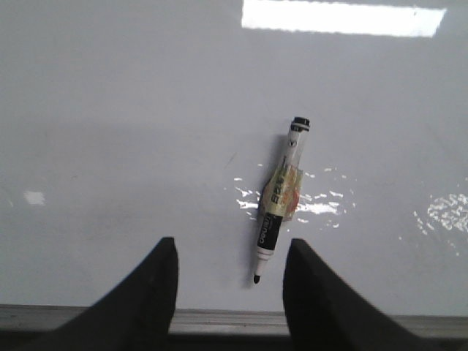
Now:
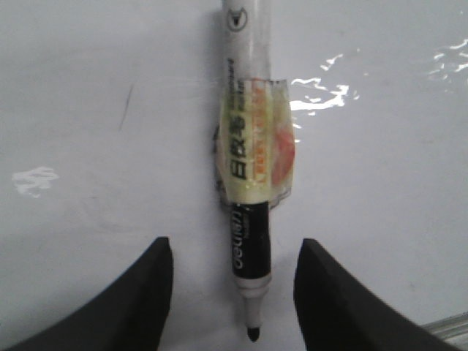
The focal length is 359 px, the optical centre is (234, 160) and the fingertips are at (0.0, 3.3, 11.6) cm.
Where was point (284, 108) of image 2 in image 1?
[299, 181]
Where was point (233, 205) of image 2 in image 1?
[267, 213]
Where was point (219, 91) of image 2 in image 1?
[272, 166]
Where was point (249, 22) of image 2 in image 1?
[296, 145]
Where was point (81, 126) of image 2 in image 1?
[208, 162]
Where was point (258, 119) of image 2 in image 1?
[289, 181]
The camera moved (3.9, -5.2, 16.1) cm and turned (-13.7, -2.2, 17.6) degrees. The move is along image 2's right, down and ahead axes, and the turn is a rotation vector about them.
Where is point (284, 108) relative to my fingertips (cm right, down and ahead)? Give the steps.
In image 1: (299, 181)
Lens distortion: small
With the camera's turn undone = (299, 181) rotated by (13.7, 2.2, -17.6) degrees = (305, 72)
Parallax in y = 72 - 108 = -36 px
Pixels from centre = 72 - 160 = -88 px
Depth = (focal length · move down - pixels from centre · move ahead) / parallax = (359 · (-5.2) - (-88) · 16.1) / (-36) = (-1866.8 - (-1416.8)) / (-36) = -450 / (-36) = 12.5 cm
Right of the camera = (x - centre x) · depth / focal length = (284 - 234) · 12.5 / 359 = 1.7 cm
Down from the camera = (y - centre y) · depth / focal length = (108 - 160) · 12.5 / 359 = -1.8 cm
From the fingertips = (right, down, depth) - fingertips = (1.7, -1.8, 12.5) - (0.0, 3.3, 11.6) = (1.7, -5.1, 0.9) cm
Is that point where the fingertips would close? no
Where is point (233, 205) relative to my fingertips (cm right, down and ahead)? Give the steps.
In image 1: (267, 213)
Lens distortion: small
With the camera's turn undone = (267, 213) rotated by (13.7, 2.2, -17.6) degrees = (282, 113)
Parallax in y = 113 - 205 = -92 px
Pixels from centre = 113 - 160 = -47 px
Depth = (focal length · move down - pixels from centre · move ahead) / parallax = (359 · (-5.2) - (-47) · 16.1) / (-92) = (-1866.8 - (-756.7)) / (-92) = -1110.1 / (-92) = 12.1 cm
Right of the camera = (x - centre x) · depth / focal length = (233 - 234) · 12.1 / 359 = 0.0 cm
Down from the camera = (y - centre y) · depth / focal length = (205 - 160) · 12.1 / 359 = 1.5 cm
From the fingertips = (right, down, depth) - fingertips = (0.0, 1.5, 12.1) - (0.0, 3.3, 11.6) = (0.0, -1.8, 0.5) cm
Is that point where the fingertips would close? maybe
